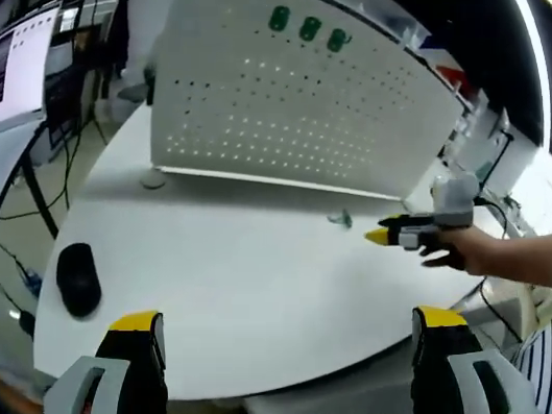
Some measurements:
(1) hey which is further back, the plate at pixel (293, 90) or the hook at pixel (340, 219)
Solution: The hook.
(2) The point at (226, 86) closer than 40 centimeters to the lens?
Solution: yes
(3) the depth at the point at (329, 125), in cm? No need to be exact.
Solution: The point at (329, 125) sits about 41 centimeters away.
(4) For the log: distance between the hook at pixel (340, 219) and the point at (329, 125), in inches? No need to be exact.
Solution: About 8 inches.
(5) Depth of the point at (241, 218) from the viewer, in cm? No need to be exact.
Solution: Close to 37 centimeters.
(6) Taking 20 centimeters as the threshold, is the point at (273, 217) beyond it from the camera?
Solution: yes
